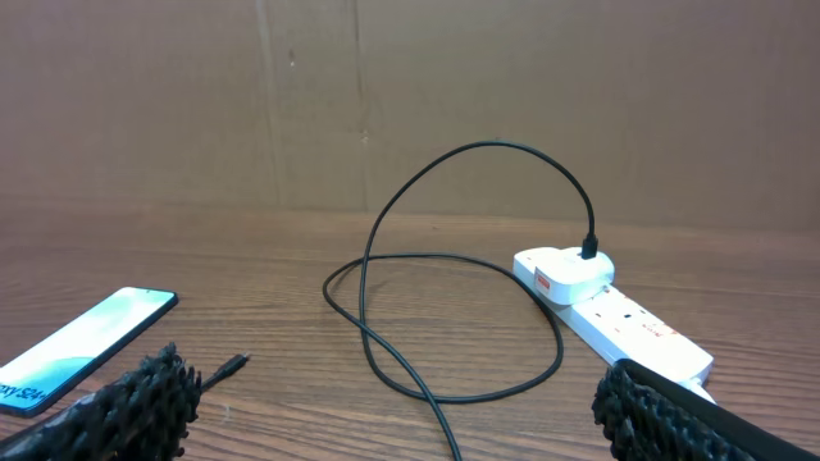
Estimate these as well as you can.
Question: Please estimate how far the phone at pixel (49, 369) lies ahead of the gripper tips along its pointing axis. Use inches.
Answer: Roughly 7.7 in ahead of the tips.

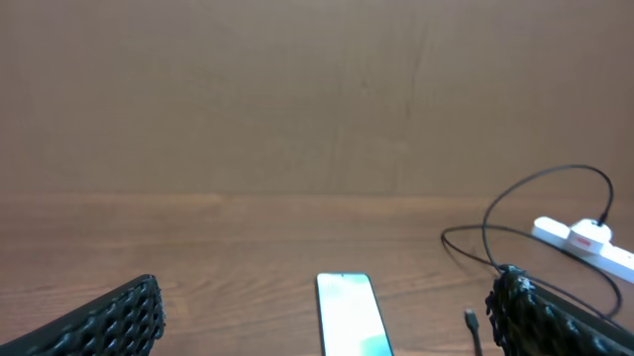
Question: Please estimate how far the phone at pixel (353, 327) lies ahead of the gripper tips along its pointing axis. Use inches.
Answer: Roughly 7.3 in ahead of the tips.

